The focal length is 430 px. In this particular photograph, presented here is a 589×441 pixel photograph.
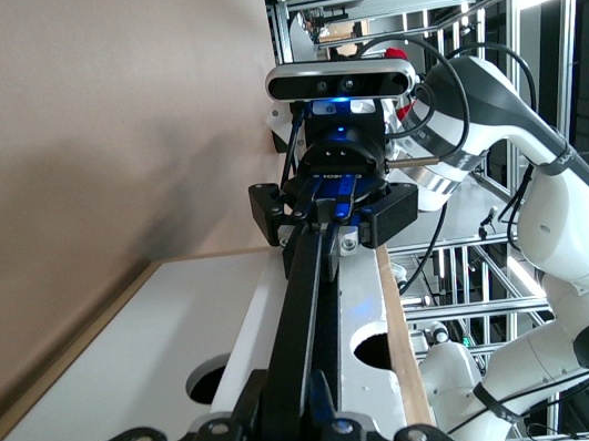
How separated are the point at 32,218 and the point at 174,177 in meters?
0.221

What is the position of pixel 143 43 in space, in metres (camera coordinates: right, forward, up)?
(-0.152, 0.445, 0.179)

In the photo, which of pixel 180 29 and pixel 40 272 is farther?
pixel 180 29

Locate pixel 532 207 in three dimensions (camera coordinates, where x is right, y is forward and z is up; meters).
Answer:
(0.287, 0.503, 0.015)

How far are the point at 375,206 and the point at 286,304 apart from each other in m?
0.135

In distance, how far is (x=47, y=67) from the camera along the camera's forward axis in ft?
0.962

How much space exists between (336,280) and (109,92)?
0.844ft

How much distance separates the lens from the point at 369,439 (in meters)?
0.116

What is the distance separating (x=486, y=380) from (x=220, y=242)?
0.513m

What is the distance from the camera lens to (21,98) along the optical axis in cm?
26.7

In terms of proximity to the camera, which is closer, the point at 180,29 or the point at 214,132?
the point at 180,29

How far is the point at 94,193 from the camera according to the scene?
32.8cm

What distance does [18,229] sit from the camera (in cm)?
25.0

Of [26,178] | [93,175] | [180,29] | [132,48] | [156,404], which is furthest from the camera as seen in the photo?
[180,29]

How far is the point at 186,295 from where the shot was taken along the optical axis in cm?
32.0

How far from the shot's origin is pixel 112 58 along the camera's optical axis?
0.380 m

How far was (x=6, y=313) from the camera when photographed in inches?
9.19

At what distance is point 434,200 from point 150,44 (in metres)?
0.361

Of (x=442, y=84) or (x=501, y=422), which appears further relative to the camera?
(x=501, y=422)

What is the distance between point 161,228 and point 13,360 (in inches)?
8.16

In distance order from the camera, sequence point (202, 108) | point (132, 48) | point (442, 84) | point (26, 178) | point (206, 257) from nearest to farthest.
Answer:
point (26, 178) < point (206, 257) < point (132, 48) < point (442, 84) < point (202, 108)

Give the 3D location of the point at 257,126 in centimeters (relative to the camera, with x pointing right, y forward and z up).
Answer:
(-8.1, 97.3, 20.9)

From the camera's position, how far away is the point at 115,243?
346mm
